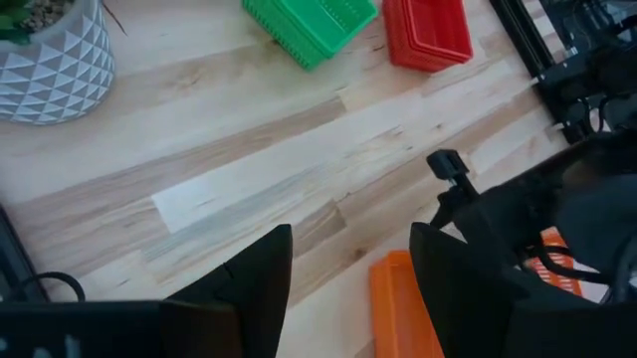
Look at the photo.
From the fingertips, how far forward (along the gripper axis) is the white patterned pot at (58, 70) (m)?
=> 0.158
the orange basket at (405, 337) relative to the jaws, all three axes please
[m] Positive means left and down and forward.
=> [-0.096, 0.270, 0.220]
Estimate the left/right move needed to align the gripper with the white patterned pot at (58, 70). [m] Count left as positive.
=> 0.209
